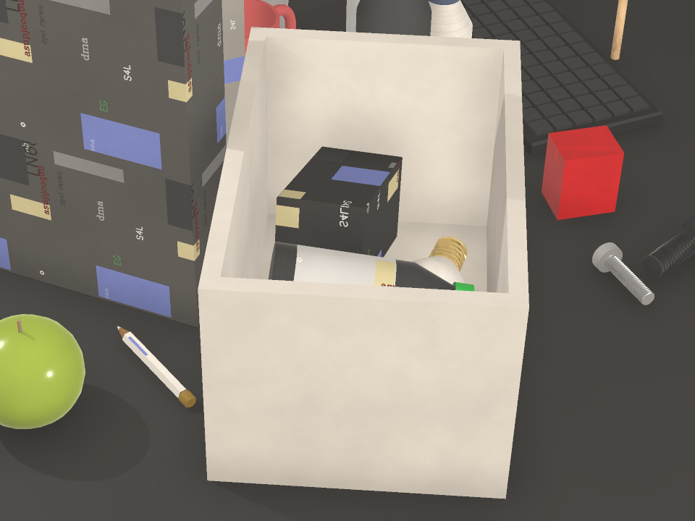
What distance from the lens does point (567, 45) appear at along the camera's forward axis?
1504mm

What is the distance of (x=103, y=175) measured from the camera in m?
1.16

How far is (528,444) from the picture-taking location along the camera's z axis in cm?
113.4

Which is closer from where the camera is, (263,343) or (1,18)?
(263,343)

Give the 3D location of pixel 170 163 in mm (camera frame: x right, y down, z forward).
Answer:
(-122, -67, 1128)

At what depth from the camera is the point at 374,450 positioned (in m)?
1.07

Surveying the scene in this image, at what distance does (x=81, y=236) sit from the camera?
1207mm

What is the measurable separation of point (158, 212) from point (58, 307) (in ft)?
0.43

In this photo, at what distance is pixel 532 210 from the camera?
1336 mm

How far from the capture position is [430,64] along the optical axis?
1221 millimetres

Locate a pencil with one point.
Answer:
(158, 368)

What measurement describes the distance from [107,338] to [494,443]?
0.31m

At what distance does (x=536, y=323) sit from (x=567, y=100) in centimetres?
27.6

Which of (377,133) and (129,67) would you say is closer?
(129,67)

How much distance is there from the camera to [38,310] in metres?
1.23

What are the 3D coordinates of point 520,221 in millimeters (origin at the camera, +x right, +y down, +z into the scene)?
(110, -25, 1051)

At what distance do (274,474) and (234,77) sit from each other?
1.105 ft

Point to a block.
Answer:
(582, 172)

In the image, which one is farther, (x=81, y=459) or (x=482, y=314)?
(x=81, y=459)
